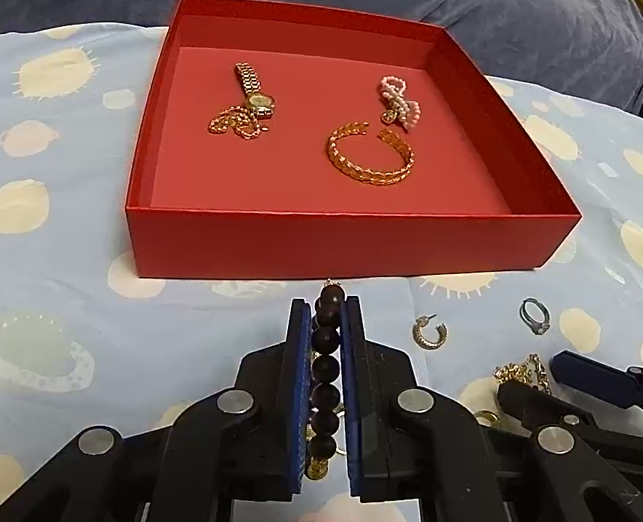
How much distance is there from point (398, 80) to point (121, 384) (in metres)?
0.314

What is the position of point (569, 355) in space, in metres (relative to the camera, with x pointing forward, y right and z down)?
(0.219, 0.135, 0.056)

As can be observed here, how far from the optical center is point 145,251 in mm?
193

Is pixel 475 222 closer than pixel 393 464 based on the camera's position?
No

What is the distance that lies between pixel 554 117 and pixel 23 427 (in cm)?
51.5

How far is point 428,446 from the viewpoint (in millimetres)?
71

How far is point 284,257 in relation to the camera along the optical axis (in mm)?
210

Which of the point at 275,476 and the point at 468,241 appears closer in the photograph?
the point at 275,476

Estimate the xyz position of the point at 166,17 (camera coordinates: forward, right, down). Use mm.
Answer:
(680, -279, -422)

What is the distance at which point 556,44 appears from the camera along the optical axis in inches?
33.08

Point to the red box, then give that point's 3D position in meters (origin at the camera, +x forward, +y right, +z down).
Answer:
(348, 241), at (0.207, 0.012, -0.009)

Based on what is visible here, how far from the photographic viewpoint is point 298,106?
0.320 metres

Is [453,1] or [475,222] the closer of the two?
[475,222]

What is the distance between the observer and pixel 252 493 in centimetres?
7.0

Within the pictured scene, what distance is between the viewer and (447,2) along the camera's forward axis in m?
0.755

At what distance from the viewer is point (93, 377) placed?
0.566 ft

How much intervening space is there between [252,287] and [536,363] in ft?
0.525

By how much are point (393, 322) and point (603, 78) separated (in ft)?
3.517
